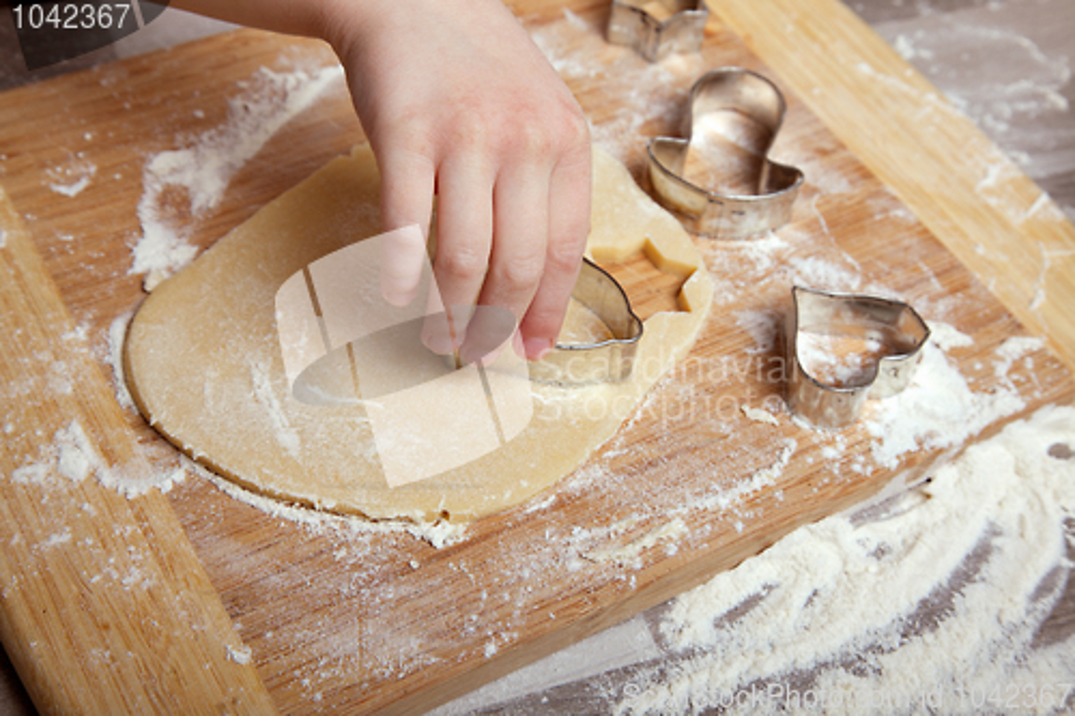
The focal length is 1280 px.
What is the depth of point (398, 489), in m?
0.430
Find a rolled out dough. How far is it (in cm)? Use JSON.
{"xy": [332, 448], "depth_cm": 43.7}
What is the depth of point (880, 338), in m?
0.484
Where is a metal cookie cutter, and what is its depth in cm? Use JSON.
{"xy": [717, 203], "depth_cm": 49.5}
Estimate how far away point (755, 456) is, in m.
0.452
